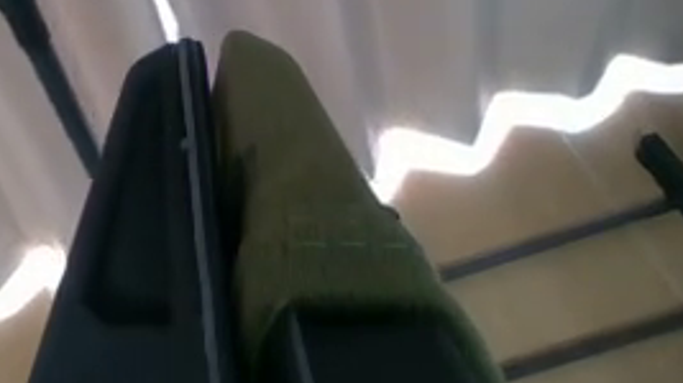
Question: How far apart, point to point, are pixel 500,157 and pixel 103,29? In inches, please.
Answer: Estimated: 27.0 in.

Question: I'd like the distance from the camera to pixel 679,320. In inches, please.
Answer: Estimated at 47.9 in.

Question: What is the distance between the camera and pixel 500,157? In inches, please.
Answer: The depth is 54.4 in.

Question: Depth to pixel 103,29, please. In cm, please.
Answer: Somewhere near 95.7 cm.

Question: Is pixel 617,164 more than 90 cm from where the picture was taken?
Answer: yes

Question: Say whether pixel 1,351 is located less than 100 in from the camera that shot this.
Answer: yes

